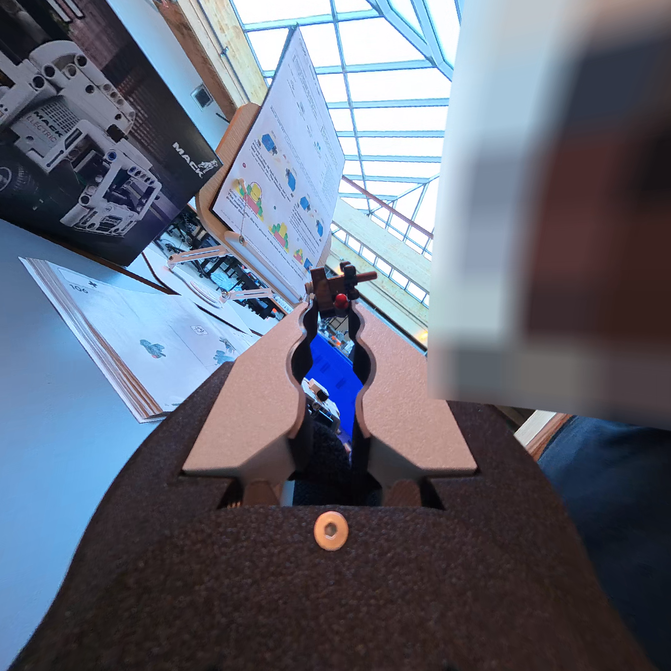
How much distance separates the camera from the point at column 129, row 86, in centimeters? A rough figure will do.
25 cm
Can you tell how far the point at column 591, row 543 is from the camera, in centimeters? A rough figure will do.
18 cm
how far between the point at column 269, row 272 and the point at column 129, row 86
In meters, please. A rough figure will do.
0.28 m
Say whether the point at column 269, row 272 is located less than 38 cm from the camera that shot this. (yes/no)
no
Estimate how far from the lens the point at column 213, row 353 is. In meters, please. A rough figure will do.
0.32 m
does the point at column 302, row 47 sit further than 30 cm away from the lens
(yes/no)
yes
